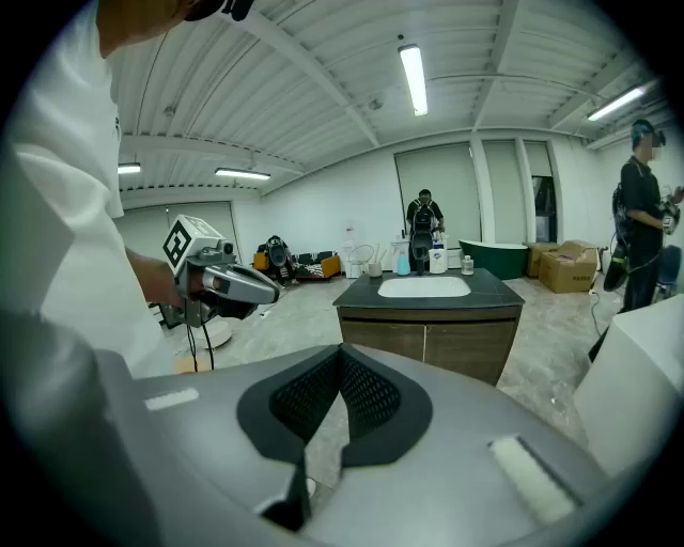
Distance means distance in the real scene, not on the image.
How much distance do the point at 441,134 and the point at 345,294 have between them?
372.8 cm

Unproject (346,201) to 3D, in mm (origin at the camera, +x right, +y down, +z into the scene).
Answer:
(82, -1562, 3577)

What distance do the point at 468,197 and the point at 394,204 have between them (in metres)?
1.512

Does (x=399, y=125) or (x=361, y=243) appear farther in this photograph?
(x=361, y=243)

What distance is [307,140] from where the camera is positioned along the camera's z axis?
8.149 feet

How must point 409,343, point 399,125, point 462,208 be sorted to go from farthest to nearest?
point 462,208
point 399,125
point 409,343

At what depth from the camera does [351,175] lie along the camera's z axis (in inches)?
133.31

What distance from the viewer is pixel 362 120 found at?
1.923 meters

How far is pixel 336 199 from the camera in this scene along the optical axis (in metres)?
3.667

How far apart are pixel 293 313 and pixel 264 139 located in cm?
290.9

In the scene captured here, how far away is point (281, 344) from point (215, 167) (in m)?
3.645

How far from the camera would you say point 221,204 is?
374.0cm

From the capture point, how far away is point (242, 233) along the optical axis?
4268mm

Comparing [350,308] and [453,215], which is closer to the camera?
[350,308]

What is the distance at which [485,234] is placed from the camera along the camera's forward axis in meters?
2.435

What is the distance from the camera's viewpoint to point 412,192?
9.917ft

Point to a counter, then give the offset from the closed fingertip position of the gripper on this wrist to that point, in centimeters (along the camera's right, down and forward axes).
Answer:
(486,290), offset (63.0, 4.0, 45.7)

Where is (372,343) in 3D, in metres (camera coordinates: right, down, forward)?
(0.137, 0.350, 0.711)
